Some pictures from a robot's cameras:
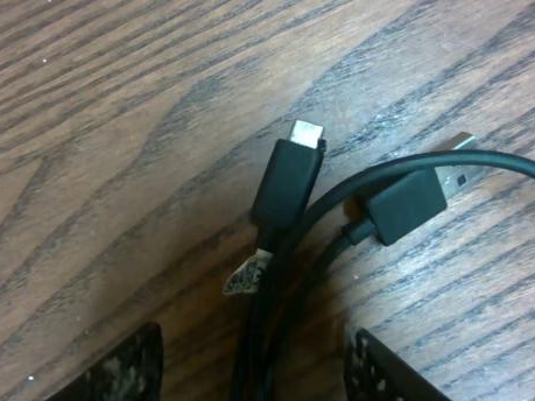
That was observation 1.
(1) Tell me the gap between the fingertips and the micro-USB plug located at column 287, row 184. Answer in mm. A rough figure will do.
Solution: Something like 41 mm.
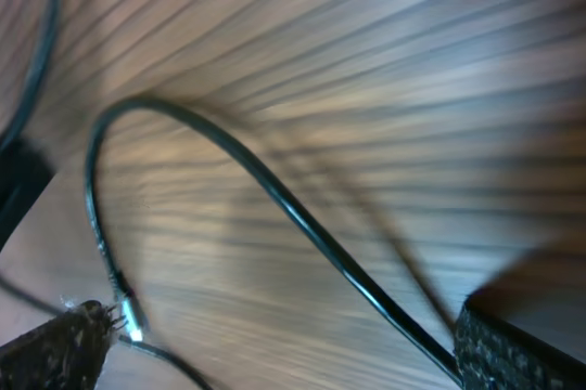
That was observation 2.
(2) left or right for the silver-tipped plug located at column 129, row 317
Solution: Left, I think.
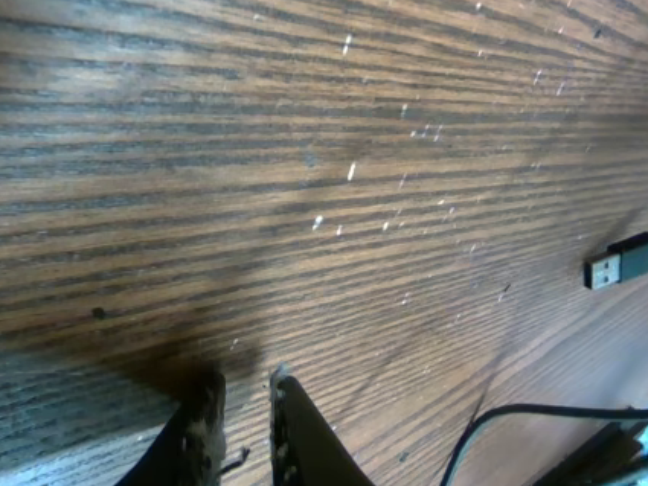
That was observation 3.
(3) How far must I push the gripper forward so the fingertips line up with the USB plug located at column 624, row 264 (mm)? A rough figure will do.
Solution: Close to 94 mm.
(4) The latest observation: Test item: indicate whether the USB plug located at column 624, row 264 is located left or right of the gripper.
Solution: It's right for the USB plug located at column 624, row 264.
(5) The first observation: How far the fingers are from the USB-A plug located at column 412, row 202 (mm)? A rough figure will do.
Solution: 52 mm in a straight line.
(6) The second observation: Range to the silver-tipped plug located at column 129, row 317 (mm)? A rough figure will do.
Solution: Around 216 mm.
